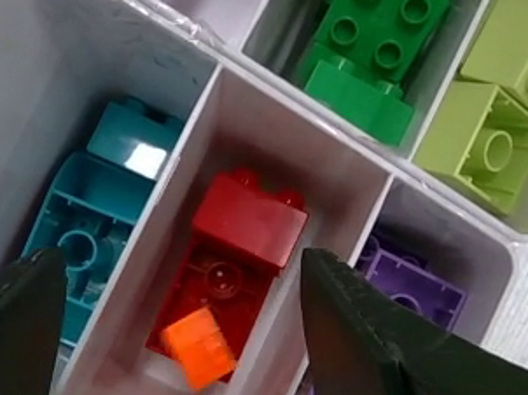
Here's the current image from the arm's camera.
From the camera's view, would pushing the stored green brick at pixel (383, 13) on its right side make it slide toward the orange brick at pixel (193, 339)? Return JSON.
Answer: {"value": "yes"}
Would it be false to say the orange brick at pixel (193, 339) is to the right of the purple brick at pixel (411, 284) from the camera's view? Return JSON.
Answer: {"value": "yes"}
